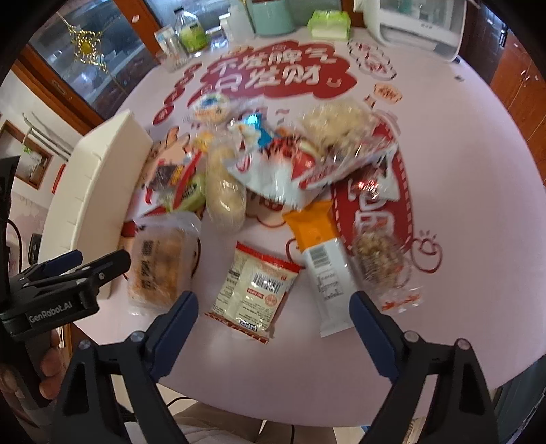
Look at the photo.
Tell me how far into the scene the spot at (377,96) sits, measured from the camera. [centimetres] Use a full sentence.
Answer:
The camera sees the spot at (377,96) at a depth of 24.4 cm.
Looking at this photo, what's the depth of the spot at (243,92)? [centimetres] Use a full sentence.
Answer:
From the lens, the spot at (243,92) is about 29.9 cm away.
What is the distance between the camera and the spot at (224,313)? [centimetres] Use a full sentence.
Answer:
The distance from the camera to the spot at (224,313) is 18.7 cm.
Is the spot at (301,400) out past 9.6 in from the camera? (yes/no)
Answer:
No
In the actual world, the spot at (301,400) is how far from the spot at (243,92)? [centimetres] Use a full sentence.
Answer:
The distance separating the spot at (301,400) and the spot at (243,92) is roughly 44.3 cm.
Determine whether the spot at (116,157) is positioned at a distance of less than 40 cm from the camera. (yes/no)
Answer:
Yes
